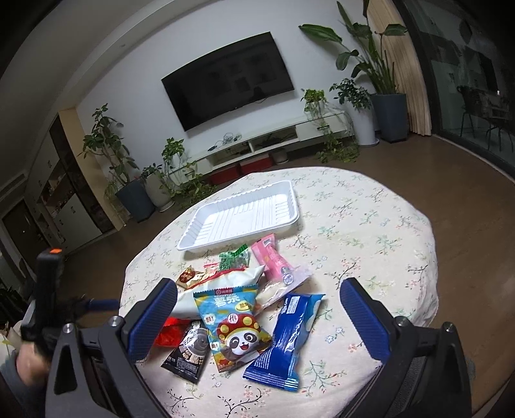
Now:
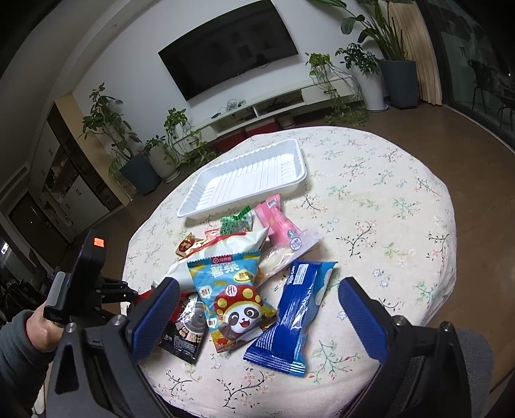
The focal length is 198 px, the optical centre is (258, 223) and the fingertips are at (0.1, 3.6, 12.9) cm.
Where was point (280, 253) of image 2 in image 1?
[275, 287]
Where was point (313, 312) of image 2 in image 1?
[304, 337]
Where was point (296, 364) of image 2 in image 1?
[290, 380]
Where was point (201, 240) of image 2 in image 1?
[202, 273]
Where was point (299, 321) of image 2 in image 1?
[292, 344]
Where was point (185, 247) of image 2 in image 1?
[186, 278]
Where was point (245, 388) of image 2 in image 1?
[244, 403]
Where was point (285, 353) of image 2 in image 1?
[280, 371]
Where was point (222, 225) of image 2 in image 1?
[221, 261]
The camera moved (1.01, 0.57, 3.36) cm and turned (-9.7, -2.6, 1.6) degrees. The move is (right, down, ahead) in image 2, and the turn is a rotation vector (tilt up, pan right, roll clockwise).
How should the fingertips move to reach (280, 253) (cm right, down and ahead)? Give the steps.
In image 1: (275, 287)
Lens distortion: small
Without the rotation = (275, 287) rotated by (9.7, 2.6, -1.6) degrees = (285, 251)
Disparity in x = 285 − 280 = 5 px, too small to triangulate
Depth by eye ≈ 23.0 cm
Right of the camera ≈ 2.7 cm
Down from the camera ≈ 3.6 cm
Offset = (right, down, depth) − fingertips = (2.7, 3.6, 23.0) − (0.1, 3.6, 12.9) = (2.6, 0.0, 10.1) cm
Would the fingertips close on that exact spot? no
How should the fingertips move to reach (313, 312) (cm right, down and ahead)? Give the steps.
In image 1: (304, 337)
Lens distortion: too large to triangulate
Depth by eye ≈ 17.1 cm
Right of the camera ≈ 5.4 cm
Down from the camera ≈ 8.6 cm
Offset = (right, down, depth) − fingertips = (5.4, 8.6, 17.1) − (0.1, 3.6, 12.9) = (5.3, 5.0, 4.2) cm
Would the fingertips close on that exact spot? no
